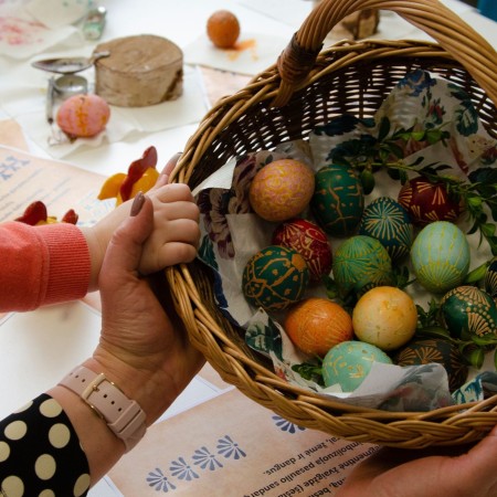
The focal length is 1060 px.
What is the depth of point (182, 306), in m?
0.687
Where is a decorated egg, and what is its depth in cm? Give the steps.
Location: (435, 356)
Edges: (403, 347), (467, 370)
Size in pixels = √((467 − 403)² + (370 − 347)²) = 68 px
Real size ≈ 4.7 cm
Distance = focal length × real size ÷ size in pixels = 1060 × 4.7 ÷ 68 = 73.3 cm
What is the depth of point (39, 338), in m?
0.834
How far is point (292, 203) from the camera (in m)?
0.793
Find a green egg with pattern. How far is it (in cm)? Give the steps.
Location: (337, 200)
Edges: (335, 165), (340, 236)
Size in pixels = √((340 − 335)² + (236 − 165)²) = 71 px
Real size ≈ 5.6 cm
Distance = focal length × real size ÷ size in pixels = 1060 × 5.6 ÷ 71 = 83.6 cm
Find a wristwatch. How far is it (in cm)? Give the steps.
Location: (108, 404)
Edges: (72, 370), (143, 435)
Size in pixels = √((143 − 72)² + (435 − 370)²) = 96 px
Real size ≈ 6.5 cm
Distance = focal length × real size ÷ size in pixels = 1060 × 6.5 ÷ 96 = 71.8 cm
